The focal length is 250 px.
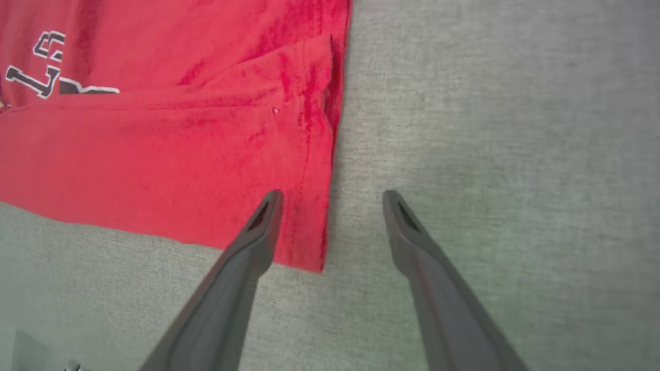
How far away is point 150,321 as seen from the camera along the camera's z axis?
0.505 feet

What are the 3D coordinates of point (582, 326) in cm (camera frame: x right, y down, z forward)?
(10.1, 5.8, 9.4)

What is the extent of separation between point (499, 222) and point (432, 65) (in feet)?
0.244

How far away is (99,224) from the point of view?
16.0 centimetres

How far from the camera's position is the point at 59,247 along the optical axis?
0.581 feet

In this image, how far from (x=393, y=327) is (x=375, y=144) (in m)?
0.084

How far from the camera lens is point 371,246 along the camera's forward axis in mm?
116

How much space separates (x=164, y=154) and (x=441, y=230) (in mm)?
156

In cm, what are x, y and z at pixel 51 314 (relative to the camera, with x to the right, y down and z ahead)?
(-21.9, 10.5, 18.4)

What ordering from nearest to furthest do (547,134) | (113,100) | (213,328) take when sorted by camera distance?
(213,328)
(547,134)
(113,100)

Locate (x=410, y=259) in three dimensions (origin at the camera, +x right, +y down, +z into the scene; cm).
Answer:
(2.5, 2.4, 7.8)

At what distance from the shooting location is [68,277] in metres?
0.175

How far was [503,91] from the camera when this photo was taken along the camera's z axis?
10.5 centimetres

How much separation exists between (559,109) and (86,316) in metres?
0.306

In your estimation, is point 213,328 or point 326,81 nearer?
point 213,328

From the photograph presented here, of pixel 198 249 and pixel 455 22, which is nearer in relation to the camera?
pixel 455 22

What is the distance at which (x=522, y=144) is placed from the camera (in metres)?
0.102

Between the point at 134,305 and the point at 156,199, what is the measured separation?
73mm

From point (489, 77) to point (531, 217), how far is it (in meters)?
0.062

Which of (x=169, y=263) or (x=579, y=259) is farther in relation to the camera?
(x=169, y=263)

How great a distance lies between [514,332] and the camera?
0.100m

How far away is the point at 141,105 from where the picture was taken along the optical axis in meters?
0.150

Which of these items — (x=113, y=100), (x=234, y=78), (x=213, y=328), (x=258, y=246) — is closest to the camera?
(x=213, y=328)
